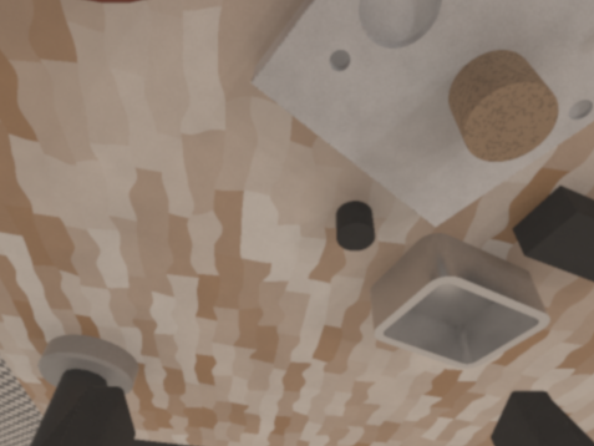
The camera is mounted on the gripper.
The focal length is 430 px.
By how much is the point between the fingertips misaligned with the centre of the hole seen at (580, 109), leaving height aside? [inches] 5 inches.
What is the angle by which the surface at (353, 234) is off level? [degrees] 0°.
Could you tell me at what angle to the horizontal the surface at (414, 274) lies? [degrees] 90°.
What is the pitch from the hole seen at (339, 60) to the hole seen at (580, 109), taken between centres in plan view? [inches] 4 inches.
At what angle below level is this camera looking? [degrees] 49°.
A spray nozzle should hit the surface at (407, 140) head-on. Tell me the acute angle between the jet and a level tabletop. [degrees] 90°.
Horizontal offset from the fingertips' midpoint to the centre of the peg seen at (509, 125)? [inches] 3 inches.
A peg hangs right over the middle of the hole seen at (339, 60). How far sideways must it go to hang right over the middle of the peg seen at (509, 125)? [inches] 3 inches.
